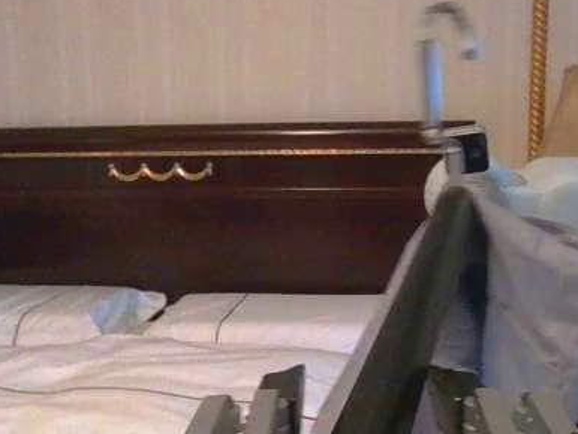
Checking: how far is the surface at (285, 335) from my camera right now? Roughly 141 centimeters
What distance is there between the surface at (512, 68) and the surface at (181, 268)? Roughly 121 centimeters
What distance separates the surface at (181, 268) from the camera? Roughly 194 centimeters
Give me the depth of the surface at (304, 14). Roughly 186 centimeters
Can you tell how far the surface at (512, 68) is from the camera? Roughly 176 centimeters
